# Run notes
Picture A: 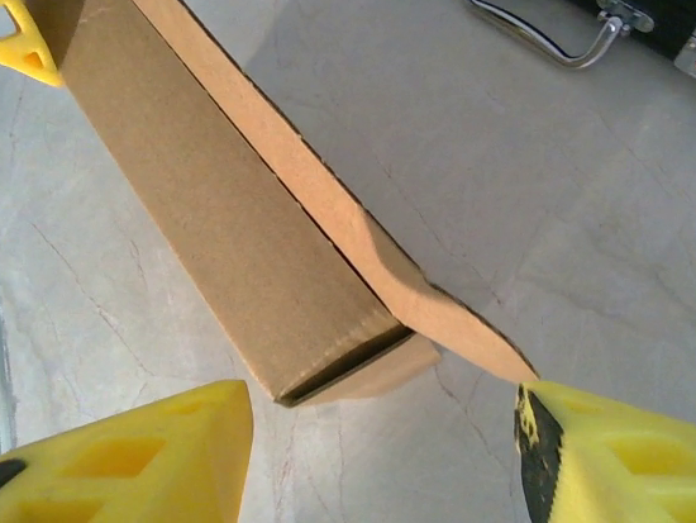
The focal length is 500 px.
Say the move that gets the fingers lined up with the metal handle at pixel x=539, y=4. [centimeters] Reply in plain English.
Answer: You'd go 10.4cm right and 5.7cm up.
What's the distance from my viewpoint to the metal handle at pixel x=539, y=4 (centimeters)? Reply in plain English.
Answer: About 32.1cm.
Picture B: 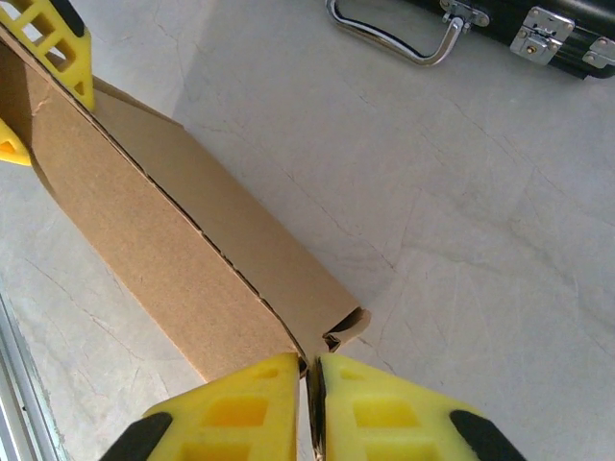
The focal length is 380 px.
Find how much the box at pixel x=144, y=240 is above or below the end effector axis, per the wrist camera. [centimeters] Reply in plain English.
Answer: It's 0.7cm up.
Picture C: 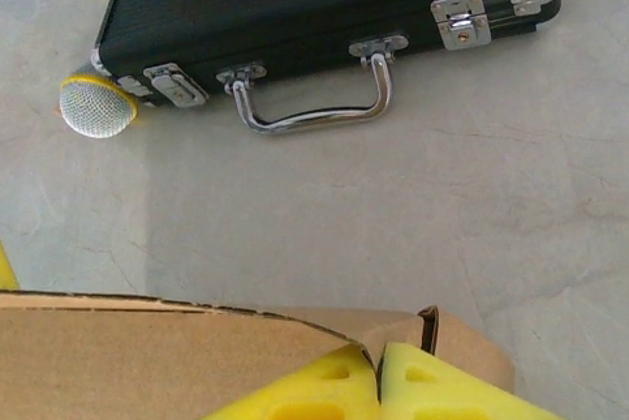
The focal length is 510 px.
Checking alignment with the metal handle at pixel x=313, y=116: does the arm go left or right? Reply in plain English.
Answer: Left, judging by the image.
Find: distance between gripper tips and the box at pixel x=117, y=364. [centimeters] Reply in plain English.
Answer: The box at pixel x=117, y=364 is 6.3cm away.
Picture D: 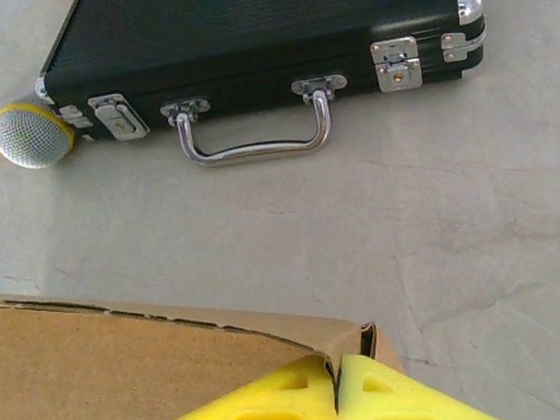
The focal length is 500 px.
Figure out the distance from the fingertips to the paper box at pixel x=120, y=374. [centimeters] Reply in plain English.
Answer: The paper box at pixel x=120, y=374 is 4.8cm away.
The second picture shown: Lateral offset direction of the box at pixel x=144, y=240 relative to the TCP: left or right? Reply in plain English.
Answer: I'm going with left.
